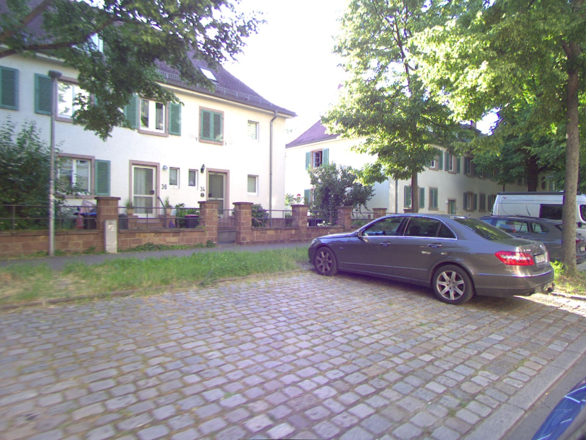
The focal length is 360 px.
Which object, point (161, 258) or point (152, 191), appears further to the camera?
point (152, 191)

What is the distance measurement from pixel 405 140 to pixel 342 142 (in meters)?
11.7

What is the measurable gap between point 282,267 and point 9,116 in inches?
432

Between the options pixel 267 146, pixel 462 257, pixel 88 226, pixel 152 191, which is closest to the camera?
pixel 462 257

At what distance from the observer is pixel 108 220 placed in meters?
10.3

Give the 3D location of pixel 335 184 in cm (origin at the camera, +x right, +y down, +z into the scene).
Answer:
(255, -205, 2190)

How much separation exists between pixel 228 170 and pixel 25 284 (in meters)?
12.5

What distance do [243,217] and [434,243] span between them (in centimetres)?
842

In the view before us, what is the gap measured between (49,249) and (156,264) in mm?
3636

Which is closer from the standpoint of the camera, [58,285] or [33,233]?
[58,285]

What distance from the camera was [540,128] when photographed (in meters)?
9.16

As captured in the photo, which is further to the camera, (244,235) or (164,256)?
(244,235)

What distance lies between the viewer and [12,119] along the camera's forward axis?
12126 mm

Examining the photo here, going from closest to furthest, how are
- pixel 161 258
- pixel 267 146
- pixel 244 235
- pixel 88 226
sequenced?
pixel 161 258
pixel 88 226
pixel 244 235
pixel 267 146

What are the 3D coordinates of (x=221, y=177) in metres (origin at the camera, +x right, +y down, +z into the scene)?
(-3.53, -2.04, 17.92)

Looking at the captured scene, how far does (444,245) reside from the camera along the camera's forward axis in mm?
6283

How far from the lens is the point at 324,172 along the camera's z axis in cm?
2185

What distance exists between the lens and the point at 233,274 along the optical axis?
7506 millimetres

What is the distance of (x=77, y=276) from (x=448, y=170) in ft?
86.5

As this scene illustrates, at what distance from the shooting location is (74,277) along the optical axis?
677 cm

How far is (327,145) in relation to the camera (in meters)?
26.5

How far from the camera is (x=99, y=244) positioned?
10.4 meters

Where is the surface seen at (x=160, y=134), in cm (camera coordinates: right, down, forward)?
(-568, -355, 1546)
